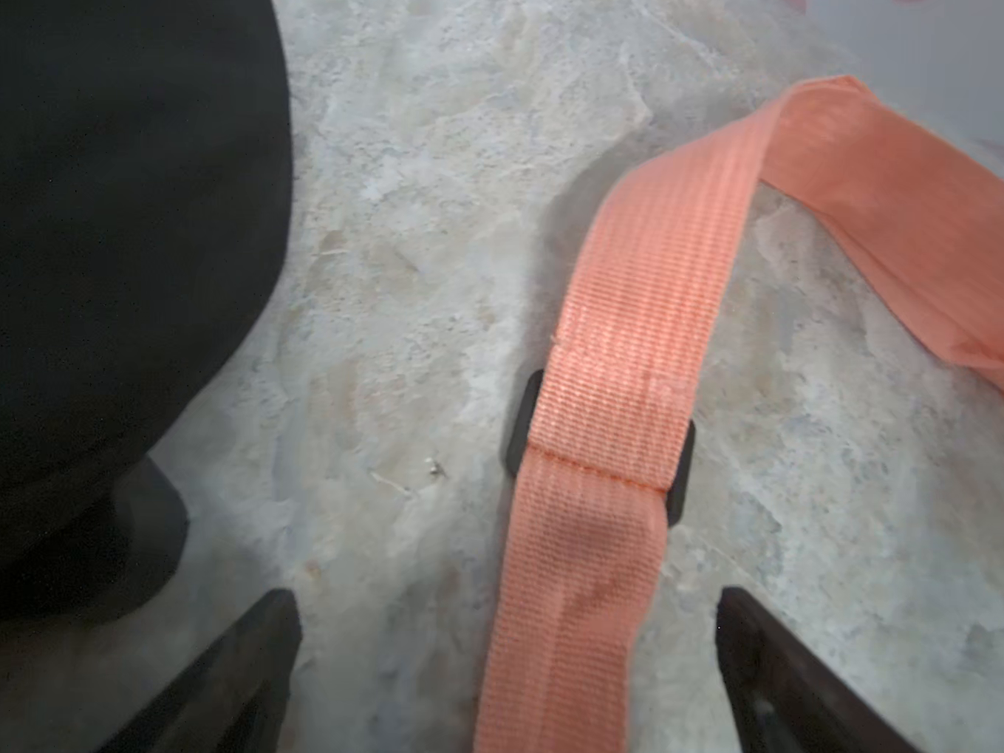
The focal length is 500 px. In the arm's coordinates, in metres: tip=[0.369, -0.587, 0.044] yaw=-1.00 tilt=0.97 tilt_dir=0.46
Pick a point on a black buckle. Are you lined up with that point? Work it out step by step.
Black buckle: pixel (519, 426)
Going straight down, the gripper lands at: (495, 607)
Offset right in the picture ≈ 0.006 m
Offset up in the picture ≈ 0.040 m
Picture right, in the arm's axes = (cos(yaw), sin(yaw)) = (cos(-1.00), sin(-1.00)) = (0.540, -0.841)
Picture up, in the arm's axes = (-sin(yaw), cos(yaw)) = (0.841, 0.540)
Move = offset right × picture right + offset up × picture up = 0.006 × (0.540, -0.841) + 0.040 × (0.841, 0.540) = (0.037, 0.017) m
New position = tip + move = (0.369, -0.587) + (0.037, 0.017) = (0.406, -0.570) m
Distance to move = √(0.037² + 0.017²) = 0.041 m
Lined up (within 0.02 m)? 0.041 ≥ 0.02, so no
